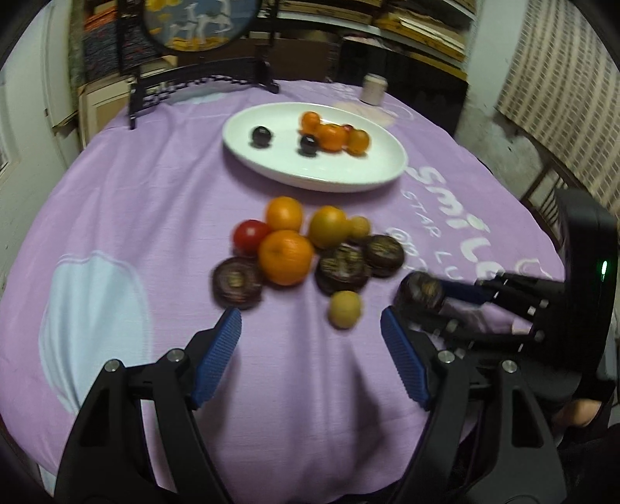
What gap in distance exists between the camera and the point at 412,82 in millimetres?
1093

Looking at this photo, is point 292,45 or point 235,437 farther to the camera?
point 292,45

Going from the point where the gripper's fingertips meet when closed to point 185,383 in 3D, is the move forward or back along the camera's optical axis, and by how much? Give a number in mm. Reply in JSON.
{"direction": "back", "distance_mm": 69}

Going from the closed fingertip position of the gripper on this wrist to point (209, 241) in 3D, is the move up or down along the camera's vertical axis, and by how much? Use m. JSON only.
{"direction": "up", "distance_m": 0.039}

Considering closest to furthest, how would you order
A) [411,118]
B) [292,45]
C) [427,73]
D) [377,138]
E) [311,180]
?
[311,180] < [377,138] < [411,118] < [292,45] < [427,73]

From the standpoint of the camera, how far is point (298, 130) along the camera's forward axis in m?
0.353

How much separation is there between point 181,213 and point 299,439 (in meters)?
0.211

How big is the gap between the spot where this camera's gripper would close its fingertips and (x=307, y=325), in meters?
0.038

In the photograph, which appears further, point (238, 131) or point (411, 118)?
point (411, 118)

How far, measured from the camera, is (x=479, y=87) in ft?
3.482

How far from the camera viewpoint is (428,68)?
102.3 cm

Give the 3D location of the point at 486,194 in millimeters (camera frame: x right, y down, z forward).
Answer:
(328, -97, 346)

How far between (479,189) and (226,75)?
0.641 m

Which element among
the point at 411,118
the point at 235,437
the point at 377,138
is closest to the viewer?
the point at 235,437

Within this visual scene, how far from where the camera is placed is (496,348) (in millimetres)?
97

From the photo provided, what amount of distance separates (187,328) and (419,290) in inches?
6.77

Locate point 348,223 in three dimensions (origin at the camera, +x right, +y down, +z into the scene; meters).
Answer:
(0.034, -0.019, 0.204)

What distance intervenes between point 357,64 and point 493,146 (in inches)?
41.72

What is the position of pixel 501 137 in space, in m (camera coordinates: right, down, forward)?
(1.277, -0.721, 1.076)

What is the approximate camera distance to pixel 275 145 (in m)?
0.311

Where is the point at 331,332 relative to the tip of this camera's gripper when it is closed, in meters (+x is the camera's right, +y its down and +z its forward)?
(0.016, 0.027, 0.032)

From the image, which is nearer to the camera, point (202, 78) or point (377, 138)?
point (377, 138)

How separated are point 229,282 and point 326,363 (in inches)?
3.39

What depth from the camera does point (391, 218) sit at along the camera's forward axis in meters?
0.257

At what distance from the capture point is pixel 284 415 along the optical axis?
4.57 inches

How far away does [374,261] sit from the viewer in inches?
7.46

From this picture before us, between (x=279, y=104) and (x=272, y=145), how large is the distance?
0.386ft
